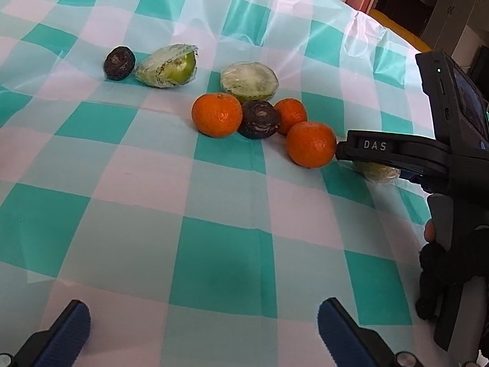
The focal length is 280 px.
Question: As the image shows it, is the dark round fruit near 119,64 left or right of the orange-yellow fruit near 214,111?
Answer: left

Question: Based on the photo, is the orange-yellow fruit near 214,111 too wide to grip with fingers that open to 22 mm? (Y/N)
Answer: Y

